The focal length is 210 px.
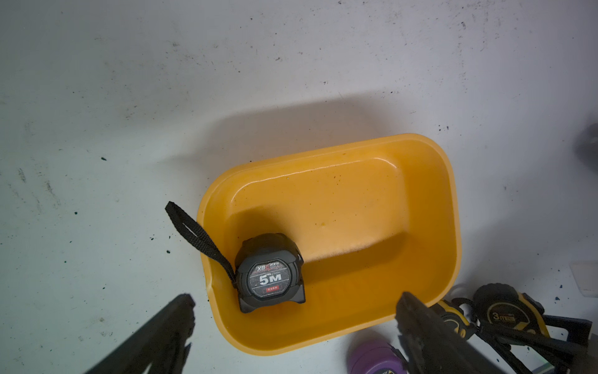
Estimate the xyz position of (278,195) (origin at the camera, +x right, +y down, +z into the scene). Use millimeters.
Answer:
(-20, 12, 244)

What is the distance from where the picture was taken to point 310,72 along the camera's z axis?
245mm

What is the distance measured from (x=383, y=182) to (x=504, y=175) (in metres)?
0.183

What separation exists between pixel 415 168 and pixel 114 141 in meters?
0.327

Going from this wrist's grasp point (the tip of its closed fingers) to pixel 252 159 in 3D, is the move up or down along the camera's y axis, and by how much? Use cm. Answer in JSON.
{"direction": "up", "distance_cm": 7.8}

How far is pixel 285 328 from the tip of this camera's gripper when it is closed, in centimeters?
14.6

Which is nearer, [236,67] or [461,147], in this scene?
[236,67]

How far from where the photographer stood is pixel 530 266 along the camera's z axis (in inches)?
12.15

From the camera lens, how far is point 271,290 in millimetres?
209

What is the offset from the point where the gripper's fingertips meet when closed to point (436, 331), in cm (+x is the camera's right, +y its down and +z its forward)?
(4.8, -0.3, -2.4)

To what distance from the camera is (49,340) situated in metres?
0.220

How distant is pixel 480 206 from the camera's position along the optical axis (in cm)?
28.9

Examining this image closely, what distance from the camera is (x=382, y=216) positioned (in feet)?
0.873

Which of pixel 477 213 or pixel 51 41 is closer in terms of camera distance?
pixel 51 41

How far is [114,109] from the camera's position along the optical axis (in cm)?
21.7

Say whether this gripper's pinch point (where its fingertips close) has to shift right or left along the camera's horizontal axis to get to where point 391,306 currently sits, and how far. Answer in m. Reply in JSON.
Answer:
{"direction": "right", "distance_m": 0.100}

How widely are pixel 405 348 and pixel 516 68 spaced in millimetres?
386

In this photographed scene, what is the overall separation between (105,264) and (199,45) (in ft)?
0.794

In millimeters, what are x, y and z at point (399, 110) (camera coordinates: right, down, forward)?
(130, -87, 263)

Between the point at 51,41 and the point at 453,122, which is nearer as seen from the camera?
the point at 51,41

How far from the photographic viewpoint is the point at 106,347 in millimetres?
229

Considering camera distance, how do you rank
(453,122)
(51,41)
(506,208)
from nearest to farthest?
(51,41) < (453,122) < (506,208)

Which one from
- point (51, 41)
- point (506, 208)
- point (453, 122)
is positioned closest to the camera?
point (51, 41)

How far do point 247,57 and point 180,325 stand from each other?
238mm

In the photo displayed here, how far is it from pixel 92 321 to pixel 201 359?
123 mm

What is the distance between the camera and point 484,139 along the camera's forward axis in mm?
284

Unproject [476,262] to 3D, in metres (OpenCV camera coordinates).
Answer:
(0.255, 0.103, 0.294)
